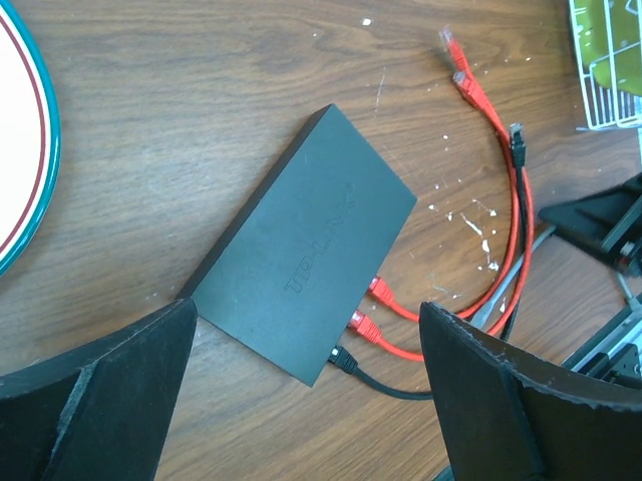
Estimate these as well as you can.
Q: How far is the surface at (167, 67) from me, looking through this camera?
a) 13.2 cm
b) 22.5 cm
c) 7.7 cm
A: b) 22.5 cm
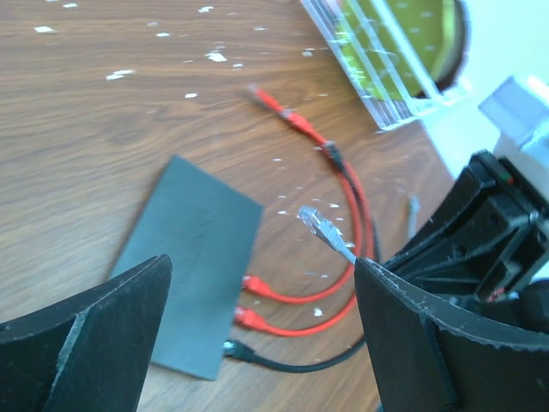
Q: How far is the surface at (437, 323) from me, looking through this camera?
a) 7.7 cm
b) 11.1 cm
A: a) 7.7 cm
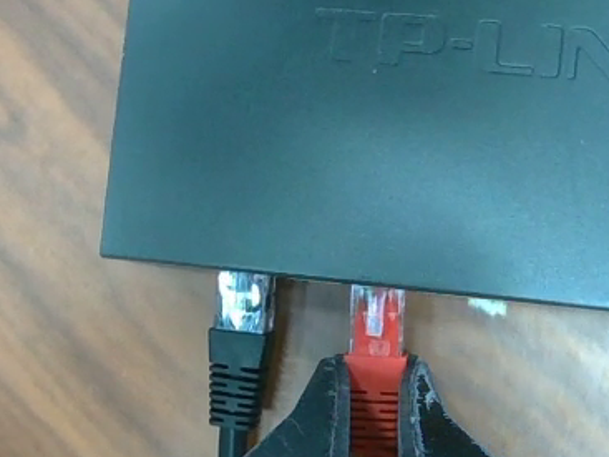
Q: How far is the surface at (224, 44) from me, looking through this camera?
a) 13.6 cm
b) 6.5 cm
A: a) 13.6 cm
